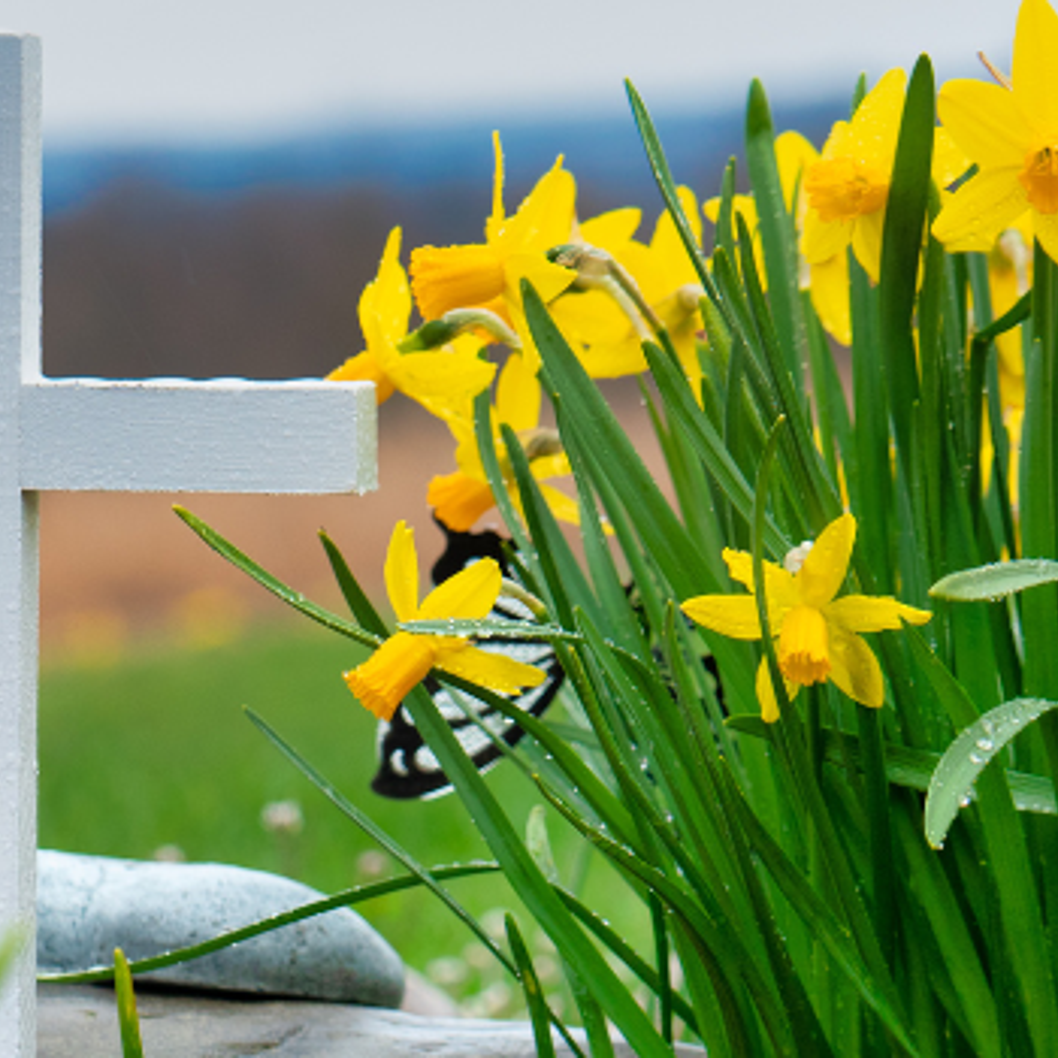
Operator: Tell me the distance from the viewpoint to the green leaf at (273, 923). Report lengths in meters.
Robot: 0.476
Operator: Compute the norm of the vector from the cross horizontal arm at (46, 415) to the green leaf at (273, 923). Report lengths in meters.
Robot: 0.150
